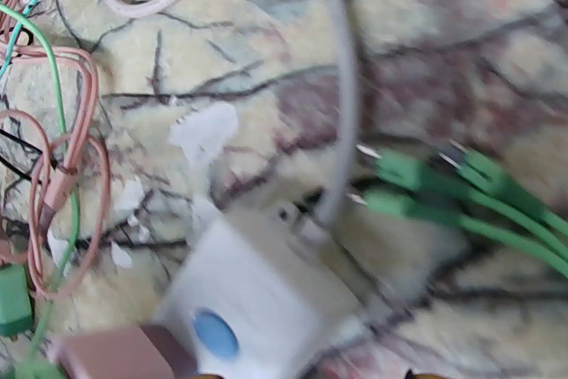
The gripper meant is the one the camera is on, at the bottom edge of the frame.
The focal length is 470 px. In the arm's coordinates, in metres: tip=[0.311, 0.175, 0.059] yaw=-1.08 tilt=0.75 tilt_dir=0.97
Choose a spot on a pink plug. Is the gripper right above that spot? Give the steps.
Pink plug: pixel (115, 360)
Going straight down, the gripper lands at: (400, 306)
Offset right in the image: about -0.067 m
Offset up in the image: about -0.013 m
Image right, in the arm's axes = (cos(yaw), sin(yaw)) = (cos(-1.08), sin(-1.08)) = (0.471, -0.882)
Image up, in the arm's axes = (-sin(yaw), cos(yaw)) = (0.882, 0.471)
Move = offset right * image right + offset up * image up = -0.067 * (0.471, -0.882) + (-0.013) * (0.882, 0.471) = (-0.043, 0.053) m
Target = tip + move = (0.311, 0.175) + (-0.043, 0.053) = (0.268, 0.228) m
Length of the move = sqrt((-0.043)^2 + 0.053^2) = 0.068 m
Lined up (within 0.02 m)? 0.068 >= 0.02, so no
